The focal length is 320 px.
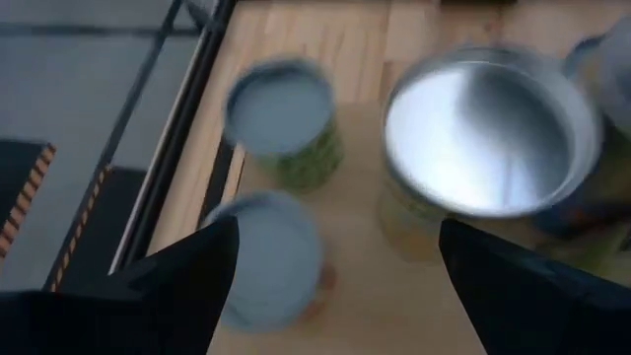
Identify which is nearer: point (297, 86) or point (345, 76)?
point (297, 86)

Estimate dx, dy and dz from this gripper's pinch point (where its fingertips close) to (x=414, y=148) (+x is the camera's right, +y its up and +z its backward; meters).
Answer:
(0.027, 0.031, -0.011)

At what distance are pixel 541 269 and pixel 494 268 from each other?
1.2 centimetres

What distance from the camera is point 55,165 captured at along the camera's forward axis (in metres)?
1.597

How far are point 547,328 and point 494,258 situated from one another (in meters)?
0.019

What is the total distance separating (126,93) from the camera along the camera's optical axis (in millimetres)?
1705

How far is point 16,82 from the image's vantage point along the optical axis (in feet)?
6.159

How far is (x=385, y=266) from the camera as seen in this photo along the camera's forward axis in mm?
192

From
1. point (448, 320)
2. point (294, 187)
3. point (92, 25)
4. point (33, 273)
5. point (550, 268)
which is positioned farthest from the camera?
point (92, 25)

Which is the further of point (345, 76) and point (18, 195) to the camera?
point (18, 195)

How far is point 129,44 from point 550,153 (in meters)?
2.243

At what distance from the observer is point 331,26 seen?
46.4cm

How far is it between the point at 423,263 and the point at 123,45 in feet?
7.279

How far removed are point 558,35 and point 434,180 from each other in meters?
0.419

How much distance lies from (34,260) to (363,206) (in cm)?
179.8

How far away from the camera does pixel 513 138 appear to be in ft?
0.379

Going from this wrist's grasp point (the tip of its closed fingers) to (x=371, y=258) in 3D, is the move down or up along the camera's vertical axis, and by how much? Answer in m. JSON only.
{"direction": "down", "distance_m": 0.029}

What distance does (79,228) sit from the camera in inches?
56.42

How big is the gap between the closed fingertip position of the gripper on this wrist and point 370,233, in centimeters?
9.5

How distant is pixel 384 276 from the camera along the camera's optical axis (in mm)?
190

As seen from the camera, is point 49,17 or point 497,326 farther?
point 49,17

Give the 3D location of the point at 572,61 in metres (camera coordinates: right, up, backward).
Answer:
(0.277, 0.130, -0.344)

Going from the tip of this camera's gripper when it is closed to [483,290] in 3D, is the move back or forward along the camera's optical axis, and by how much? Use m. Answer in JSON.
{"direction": "back", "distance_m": 0.025}

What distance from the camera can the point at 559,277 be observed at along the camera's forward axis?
66mm

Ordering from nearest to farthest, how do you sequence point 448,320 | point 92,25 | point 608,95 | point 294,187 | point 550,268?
point 550,268 < point 608,95 < point 448,320 < point 294,187 < point 92,25

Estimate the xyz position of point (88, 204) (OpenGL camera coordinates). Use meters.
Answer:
(-1.070, -0.112, -1.473)

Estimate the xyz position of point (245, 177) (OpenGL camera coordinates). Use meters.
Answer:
(-0.051, 0.002, -0.229)
